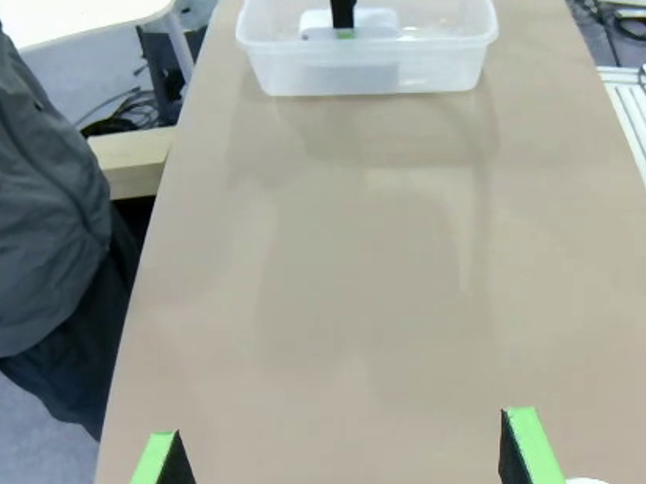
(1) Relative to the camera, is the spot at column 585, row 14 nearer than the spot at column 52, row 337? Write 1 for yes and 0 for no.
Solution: 0
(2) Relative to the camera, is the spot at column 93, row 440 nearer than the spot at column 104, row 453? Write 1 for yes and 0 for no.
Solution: 0
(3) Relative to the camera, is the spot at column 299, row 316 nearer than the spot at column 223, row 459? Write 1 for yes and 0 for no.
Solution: 0
